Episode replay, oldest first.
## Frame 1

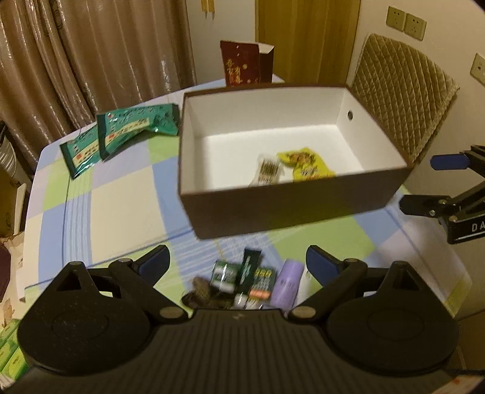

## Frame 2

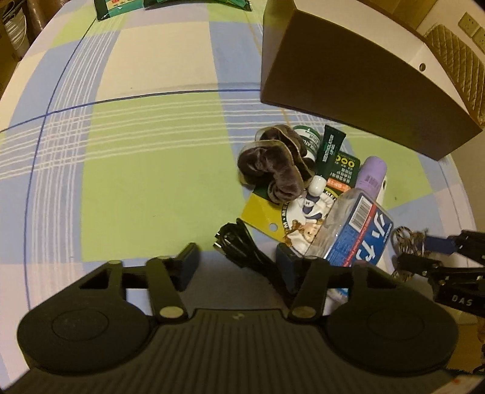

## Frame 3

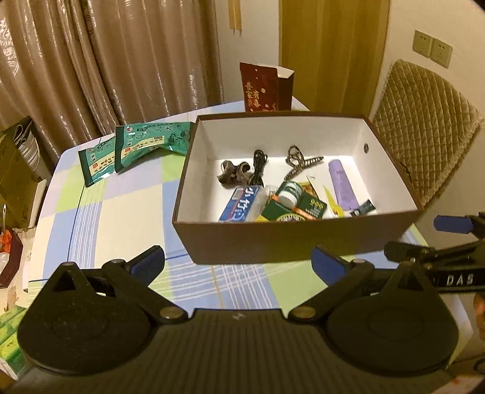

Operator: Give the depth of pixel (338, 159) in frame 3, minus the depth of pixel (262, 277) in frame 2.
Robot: 23.7 centimeters
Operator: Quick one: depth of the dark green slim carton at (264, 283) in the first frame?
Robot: About 26.0 centimeters
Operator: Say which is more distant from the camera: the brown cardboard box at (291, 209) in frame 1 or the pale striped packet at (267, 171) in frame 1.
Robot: The pale striped packet
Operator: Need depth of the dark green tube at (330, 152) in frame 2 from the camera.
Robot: About 18.7 centimeters
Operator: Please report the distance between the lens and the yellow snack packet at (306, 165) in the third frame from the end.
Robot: About 37.4 centimeters
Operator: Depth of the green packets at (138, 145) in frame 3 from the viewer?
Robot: About 44.8 centimeters
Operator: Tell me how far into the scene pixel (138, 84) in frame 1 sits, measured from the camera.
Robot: About 113.4 centimeters
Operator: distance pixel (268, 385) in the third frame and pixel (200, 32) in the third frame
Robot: About 135.7 centimeters
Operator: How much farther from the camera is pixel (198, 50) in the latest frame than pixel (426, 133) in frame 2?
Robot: 86.2 centimeters
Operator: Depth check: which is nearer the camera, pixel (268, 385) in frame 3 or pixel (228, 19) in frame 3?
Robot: Pixel (268, 385) in frame 3
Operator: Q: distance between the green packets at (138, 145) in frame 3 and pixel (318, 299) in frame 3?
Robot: About 47.5 centimeters
